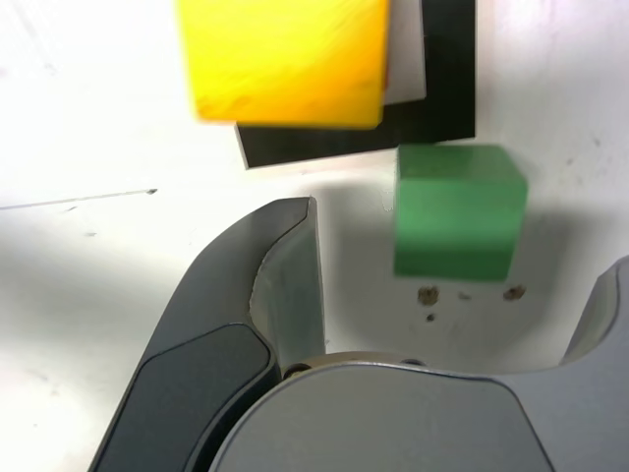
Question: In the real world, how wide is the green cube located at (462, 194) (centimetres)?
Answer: 3.8

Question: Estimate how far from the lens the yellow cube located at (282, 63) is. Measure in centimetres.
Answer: 7.4

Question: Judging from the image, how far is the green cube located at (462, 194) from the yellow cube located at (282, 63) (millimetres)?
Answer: 71

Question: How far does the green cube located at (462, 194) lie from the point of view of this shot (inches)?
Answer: 4.6

